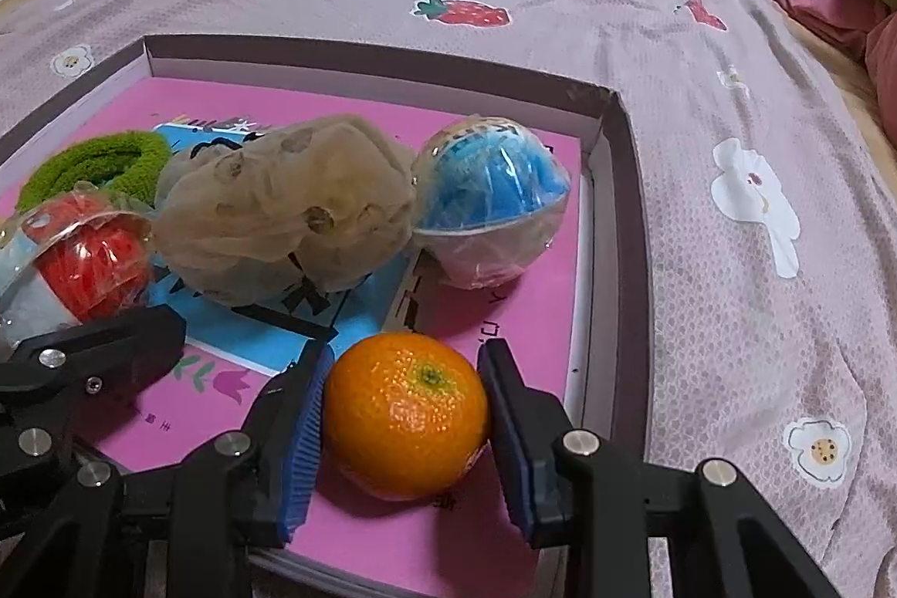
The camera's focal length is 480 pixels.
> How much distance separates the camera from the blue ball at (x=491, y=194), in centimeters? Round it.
Approximately 12 centimeters.
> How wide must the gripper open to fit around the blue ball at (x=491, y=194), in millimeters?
Approximately 45 millimeters.
